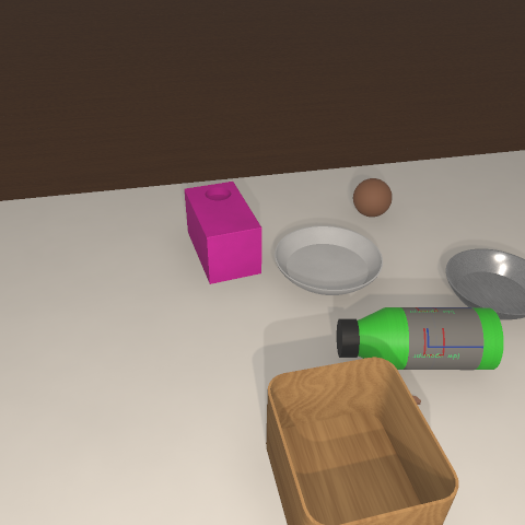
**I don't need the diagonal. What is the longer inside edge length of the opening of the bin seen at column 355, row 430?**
98 millimeters

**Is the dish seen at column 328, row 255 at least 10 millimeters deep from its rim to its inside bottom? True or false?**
True

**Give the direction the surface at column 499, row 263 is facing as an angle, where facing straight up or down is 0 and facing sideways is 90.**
53 deg

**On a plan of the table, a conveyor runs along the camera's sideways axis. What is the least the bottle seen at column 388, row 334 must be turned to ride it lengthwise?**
0 deg

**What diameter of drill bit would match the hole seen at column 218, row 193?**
26 millimeters

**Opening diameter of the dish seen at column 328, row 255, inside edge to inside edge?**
100 millimeters

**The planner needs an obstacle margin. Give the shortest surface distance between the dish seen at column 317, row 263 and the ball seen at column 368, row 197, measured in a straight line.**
48 millimeters

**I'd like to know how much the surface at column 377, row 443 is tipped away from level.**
0 deg

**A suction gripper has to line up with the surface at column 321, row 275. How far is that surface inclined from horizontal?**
0 deg

